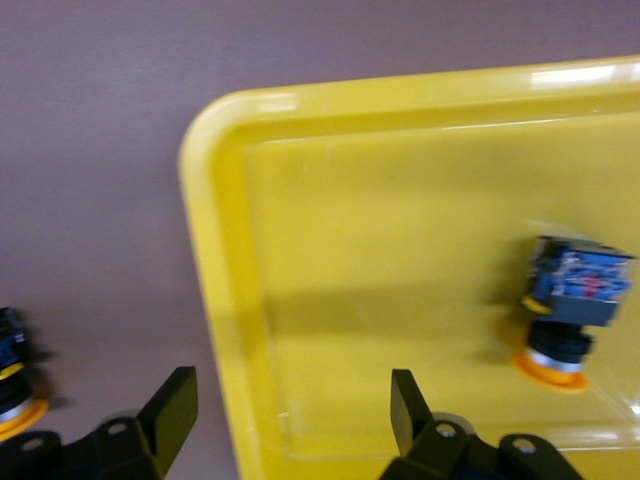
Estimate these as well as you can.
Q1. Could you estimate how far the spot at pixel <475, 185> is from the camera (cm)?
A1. 20.8

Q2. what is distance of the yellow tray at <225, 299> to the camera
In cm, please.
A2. 20.6

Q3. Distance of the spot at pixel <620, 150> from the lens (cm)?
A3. 20.0

